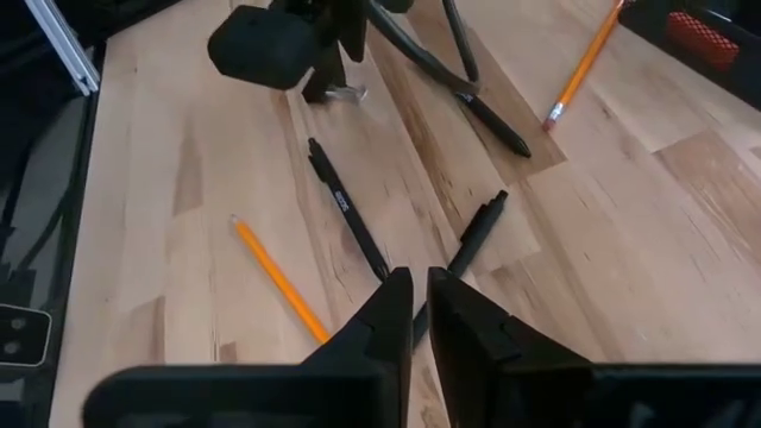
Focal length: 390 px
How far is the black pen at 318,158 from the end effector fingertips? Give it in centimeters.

21.3 cm

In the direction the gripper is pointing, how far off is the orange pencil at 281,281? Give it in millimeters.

136 mm

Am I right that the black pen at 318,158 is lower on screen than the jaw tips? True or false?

False

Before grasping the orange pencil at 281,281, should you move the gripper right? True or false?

False

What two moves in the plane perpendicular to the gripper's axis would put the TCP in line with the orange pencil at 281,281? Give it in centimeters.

Left by 8.4 cm / down by 7.9 cm

